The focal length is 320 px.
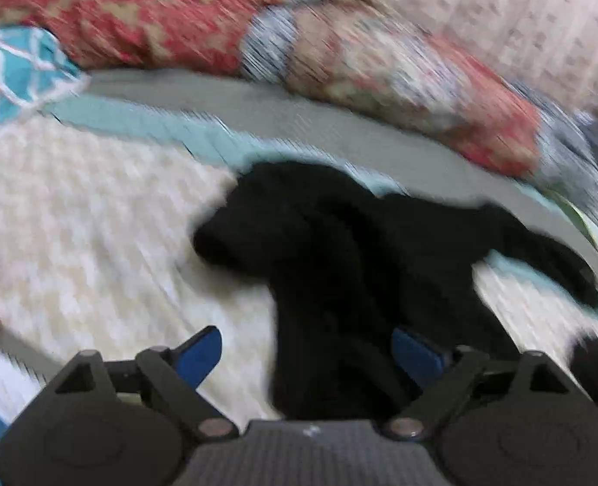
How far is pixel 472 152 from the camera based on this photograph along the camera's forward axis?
0.596 m

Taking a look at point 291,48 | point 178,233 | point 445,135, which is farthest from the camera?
point 445,135

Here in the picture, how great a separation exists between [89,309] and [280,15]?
0.636m

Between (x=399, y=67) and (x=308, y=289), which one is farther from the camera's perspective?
(x=399, y=67)

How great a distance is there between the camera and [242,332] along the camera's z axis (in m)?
0.223

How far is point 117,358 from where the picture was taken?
0.588 ft

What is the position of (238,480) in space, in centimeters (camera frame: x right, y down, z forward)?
(-1.1, 4.0, 4.3)

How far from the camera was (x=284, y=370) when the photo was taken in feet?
0.670

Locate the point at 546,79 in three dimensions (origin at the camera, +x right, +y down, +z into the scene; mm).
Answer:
(1099, -755, 990)

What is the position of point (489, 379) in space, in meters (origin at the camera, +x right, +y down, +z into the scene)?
(0.056, 0.040, 0.076)

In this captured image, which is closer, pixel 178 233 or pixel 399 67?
pixel 178 233

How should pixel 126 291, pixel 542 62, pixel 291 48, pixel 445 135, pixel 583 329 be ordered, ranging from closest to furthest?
pixel 126 291 → pixel 583 329 → pixel 291 48 → pixel 445 135 → pixel 542 62

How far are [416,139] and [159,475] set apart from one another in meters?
0.636

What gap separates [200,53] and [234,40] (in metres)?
0.063

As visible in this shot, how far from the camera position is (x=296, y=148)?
0.429 m

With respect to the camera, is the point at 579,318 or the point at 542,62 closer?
the point at 579,318

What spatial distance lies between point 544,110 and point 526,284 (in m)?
0.556

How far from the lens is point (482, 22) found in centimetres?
88.9

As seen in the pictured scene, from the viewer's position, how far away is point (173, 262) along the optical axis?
245mm

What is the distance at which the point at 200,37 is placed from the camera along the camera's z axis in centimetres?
46.8

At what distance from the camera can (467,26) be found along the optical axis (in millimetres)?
922

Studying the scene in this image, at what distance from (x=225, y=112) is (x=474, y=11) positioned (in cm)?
113.0

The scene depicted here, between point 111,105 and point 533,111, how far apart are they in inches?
33.89
